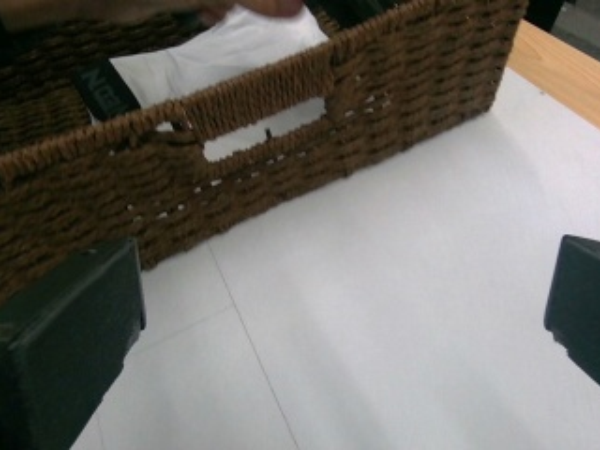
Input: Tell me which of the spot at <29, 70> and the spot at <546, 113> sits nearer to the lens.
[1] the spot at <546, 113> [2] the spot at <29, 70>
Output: 1
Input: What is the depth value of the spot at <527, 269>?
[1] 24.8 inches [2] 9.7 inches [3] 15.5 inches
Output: 2
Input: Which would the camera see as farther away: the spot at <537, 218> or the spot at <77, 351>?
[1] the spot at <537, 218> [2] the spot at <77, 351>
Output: 1
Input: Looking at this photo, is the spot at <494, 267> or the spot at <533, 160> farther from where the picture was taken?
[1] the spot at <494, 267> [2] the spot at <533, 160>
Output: 2
